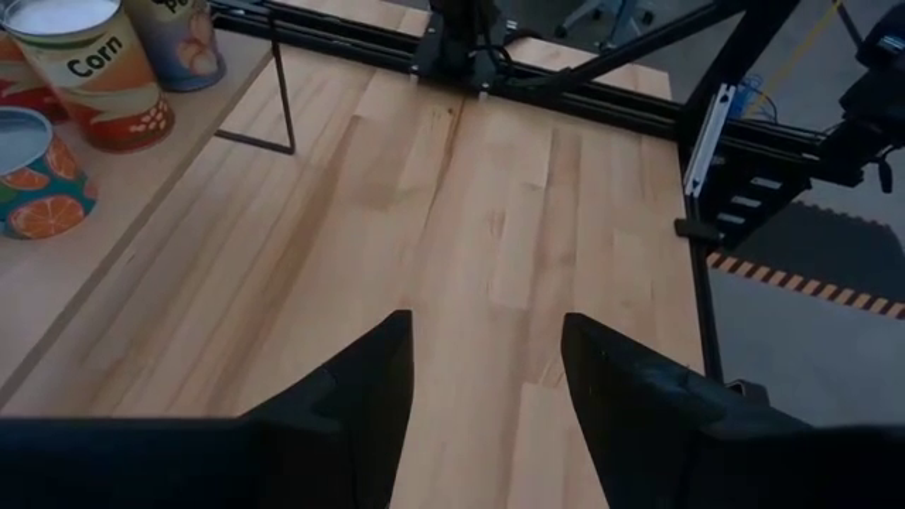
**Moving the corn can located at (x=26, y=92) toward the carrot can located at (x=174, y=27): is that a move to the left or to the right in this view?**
right

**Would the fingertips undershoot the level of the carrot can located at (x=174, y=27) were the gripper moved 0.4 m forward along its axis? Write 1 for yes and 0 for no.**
0

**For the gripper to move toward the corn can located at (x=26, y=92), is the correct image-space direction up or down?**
up

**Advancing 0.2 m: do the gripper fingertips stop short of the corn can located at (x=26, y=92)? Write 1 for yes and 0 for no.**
1

